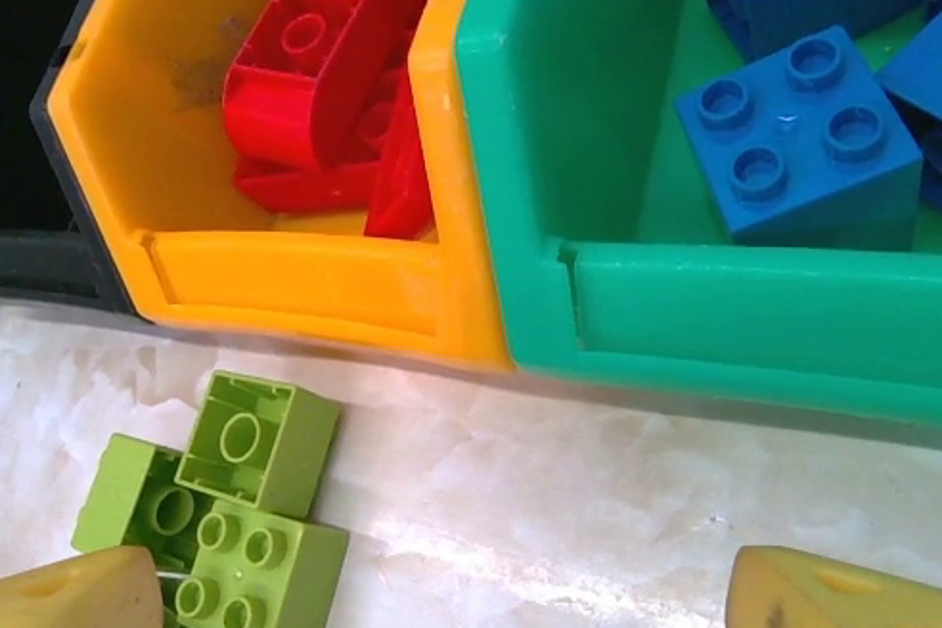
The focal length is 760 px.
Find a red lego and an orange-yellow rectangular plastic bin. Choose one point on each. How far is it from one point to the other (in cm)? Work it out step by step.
Red lego: pixel (301, 77), depth ≈ 19.5 cm
Orange-yellow rectangular plastic bin: pixel (203, 259), depth ≈ 19.4 cm
Gap across the image ≈ 5.3 cm
Depth gap = 19.5 − 19.4 = 0.1 cm
Distance = √(gap across the image² + depth gap²) = √(5.3² + 0.1²) = 5.3 cm
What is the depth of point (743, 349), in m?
0.127
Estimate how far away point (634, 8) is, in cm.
16.9
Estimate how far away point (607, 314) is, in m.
0.136
